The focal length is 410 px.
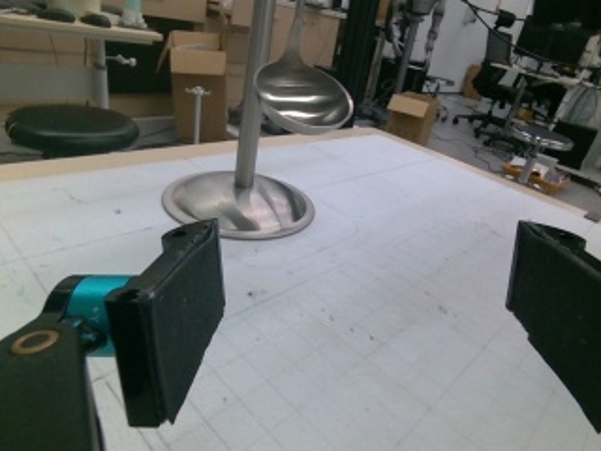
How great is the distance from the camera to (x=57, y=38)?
189.4 cm

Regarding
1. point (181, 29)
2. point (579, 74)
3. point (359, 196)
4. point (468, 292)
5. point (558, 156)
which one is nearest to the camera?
point (468, 292)

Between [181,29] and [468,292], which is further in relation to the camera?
[181,29]

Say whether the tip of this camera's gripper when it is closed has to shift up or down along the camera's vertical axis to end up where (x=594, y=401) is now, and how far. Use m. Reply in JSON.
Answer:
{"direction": "down", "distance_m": 0.023}

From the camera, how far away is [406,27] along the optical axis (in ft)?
11.220

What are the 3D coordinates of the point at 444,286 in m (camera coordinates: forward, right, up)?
(0.338, 0.122, -0.052)

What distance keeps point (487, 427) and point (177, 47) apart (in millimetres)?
2258

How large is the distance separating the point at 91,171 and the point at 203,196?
0.125 meters

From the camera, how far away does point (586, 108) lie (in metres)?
3.153

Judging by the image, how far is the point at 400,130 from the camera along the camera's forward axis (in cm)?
310.5

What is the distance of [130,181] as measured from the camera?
42.0 centimetres

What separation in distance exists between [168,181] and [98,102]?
1708 mm

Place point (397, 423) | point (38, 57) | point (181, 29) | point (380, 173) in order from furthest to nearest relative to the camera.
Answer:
point (181, 29), point (38, 57), point (380, 173), point (397, 423)

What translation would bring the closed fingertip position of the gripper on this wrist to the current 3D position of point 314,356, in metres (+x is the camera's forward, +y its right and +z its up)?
(0.137, -0.008, -0.073)

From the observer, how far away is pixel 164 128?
2458 mm

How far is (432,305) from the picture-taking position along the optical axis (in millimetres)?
313

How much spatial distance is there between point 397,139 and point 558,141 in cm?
167.5

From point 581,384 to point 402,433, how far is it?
160 mm

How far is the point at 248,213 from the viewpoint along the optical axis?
0.385 meters

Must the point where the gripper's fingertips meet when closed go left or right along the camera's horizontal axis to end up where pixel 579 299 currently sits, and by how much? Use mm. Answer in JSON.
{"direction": "right", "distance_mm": 35}

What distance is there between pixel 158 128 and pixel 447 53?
114.89 inches

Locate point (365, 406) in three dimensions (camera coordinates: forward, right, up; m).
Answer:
(0.222, 0.036, -0.100)

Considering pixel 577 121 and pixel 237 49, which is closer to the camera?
pixel 237 49

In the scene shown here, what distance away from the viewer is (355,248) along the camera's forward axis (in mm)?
371

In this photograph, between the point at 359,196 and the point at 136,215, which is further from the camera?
the point at 359,196

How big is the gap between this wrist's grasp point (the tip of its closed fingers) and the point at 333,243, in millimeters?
262

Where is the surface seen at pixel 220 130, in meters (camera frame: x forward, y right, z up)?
(2.467, -0.471, 0.566)
